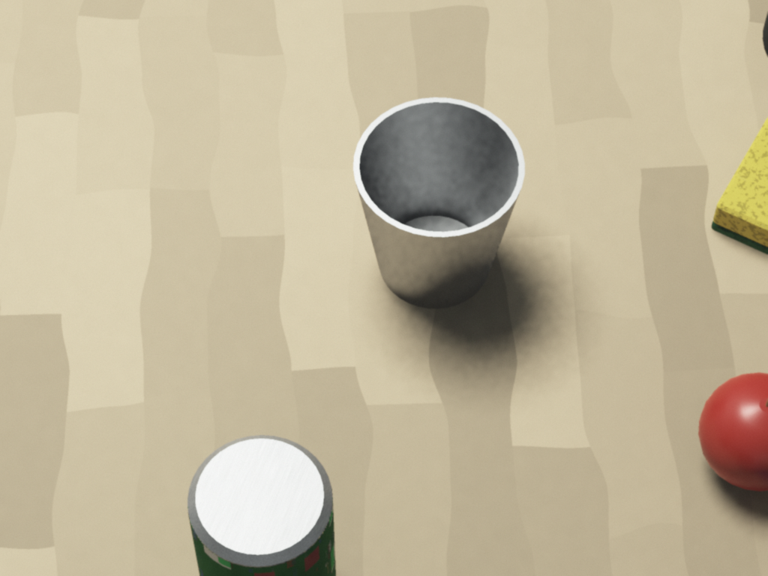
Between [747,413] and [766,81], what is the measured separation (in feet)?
0.871

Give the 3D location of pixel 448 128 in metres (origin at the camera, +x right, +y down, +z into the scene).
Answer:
(0.035, -0.086, 1.048)

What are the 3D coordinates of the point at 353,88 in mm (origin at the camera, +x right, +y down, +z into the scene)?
(-18, -119, 1155)

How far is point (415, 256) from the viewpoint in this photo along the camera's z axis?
101.3 centimetres

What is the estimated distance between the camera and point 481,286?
1076 mm

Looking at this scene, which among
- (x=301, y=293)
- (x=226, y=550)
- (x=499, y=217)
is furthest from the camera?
(x=301, y=293)

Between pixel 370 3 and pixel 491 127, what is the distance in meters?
0.193

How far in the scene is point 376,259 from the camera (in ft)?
3.524

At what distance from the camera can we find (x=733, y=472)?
984 mm

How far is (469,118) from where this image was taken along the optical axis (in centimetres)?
103.7

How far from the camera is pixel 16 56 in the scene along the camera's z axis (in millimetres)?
1166

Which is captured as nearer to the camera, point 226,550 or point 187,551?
point 226,550

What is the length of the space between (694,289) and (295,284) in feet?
0.729

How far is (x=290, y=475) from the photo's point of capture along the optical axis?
88.2cm

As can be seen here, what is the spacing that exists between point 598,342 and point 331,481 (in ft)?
0.552

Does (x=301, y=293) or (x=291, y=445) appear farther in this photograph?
(x=301, y=293)

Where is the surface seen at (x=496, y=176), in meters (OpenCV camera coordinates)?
(0.061, -0.060, 1.049)

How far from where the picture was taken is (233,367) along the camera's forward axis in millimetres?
1052

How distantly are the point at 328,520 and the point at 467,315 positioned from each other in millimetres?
227

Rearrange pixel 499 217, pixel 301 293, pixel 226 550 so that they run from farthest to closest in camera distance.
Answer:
pixel 301 293 → pixel 499 217 → pixel 226 550

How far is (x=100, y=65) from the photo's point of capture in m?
1.163

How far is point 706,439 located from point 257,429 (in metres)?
0.236

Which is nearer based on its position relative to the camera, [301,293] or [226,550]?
[226,550]
